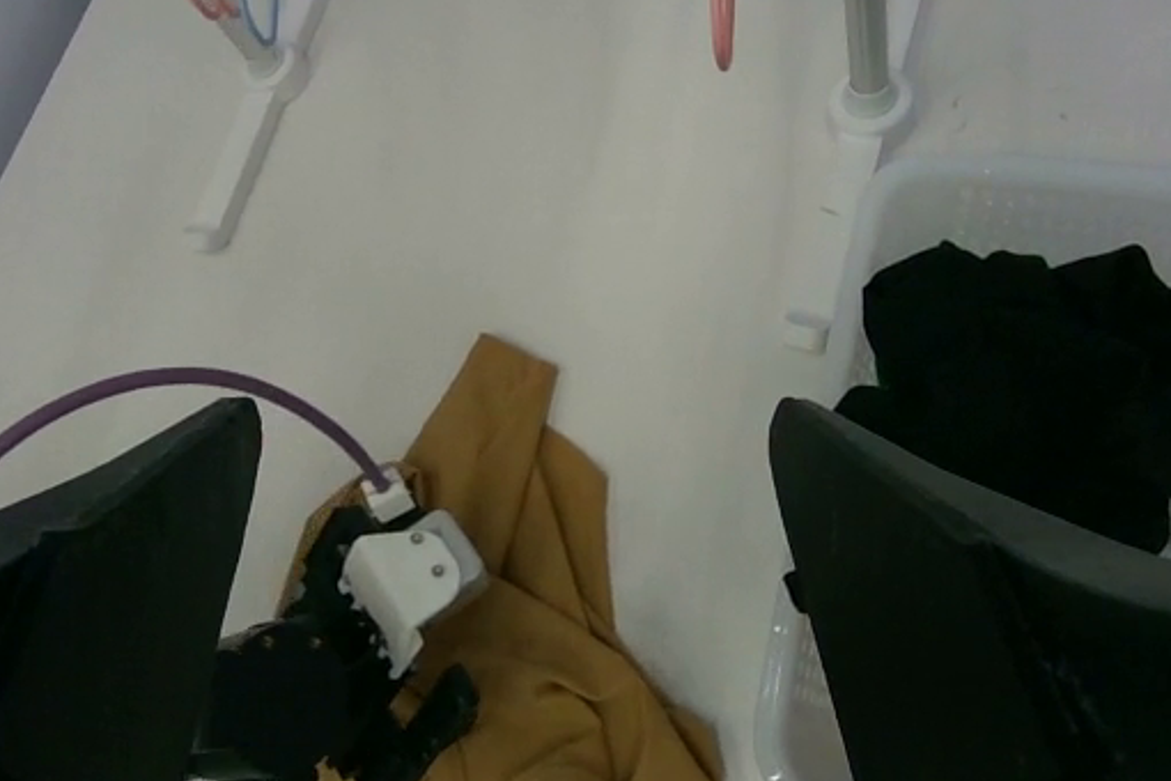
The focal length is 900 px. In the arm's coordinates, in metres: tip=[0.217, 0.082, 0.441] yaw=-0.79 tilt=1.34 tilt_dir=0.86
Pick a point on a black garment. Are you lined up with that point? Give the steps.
Black garment: pixel (1068, 389)
Going straight down, the gripper lands at: (752, 645)
Offset right in the image ≈ 0.154 m
Offset up in the image ≈ 0.081 m
Image right, in the arm's axes = (cos(yaw), sin(yaw)) = (cos(-0.79), sin(-0.79)) = (0.704, -0.710)
Image up, in the arm's axes = (-sin(yaw), cos(yaw)) = (0.710, 0.704)
Move = offset right * image right + offset up * image up = 0.154 * (0.704, -0.710) + 0.081 * (0.710, 0.704) = (0.166, -0.052) m
New position = tip + move = (0.217, 0.082) + (0.166, -0.052) = (0.383, 0.030) m
Distance to move = sqrt(0.166^2 + (-0.052)^2) = 0.174 m
Lined up (within 0.02 m)? 0.174 >= 0.02, so no
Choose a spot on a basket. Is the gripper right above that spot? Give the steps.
Basket: pixel (986, 205)
Going straight down, the gripper lands at: (752, 645)
Offset right in the image ≈ 0.162 m
Offset up in the image ≈ 0.217 m
Image right, in the arm's axes = (cos(yaw), sin(yaw)) = (cos(-0.79), sin(-0.79)) = (0.704, -0.710)
Image up, in the arm's axes = (-sin(yaw), cos(yaw)) = (0.710, 0.704)
Move = offset right * image right + offset up * image up = 0.162 * (0.704, -0.710) + 0.217 * (0.710, 0.704) = (0.268, 0.038) m
New position = tip + move = (0.217, 0.082) + (0.268, 0.038) = (0.485, 0.120) m
Distance to move = sqrt(0.268^2 + 0.038^2) = 0.271 m
Lined up (within 0.02 m)? 0.271 >= 0.02, so no
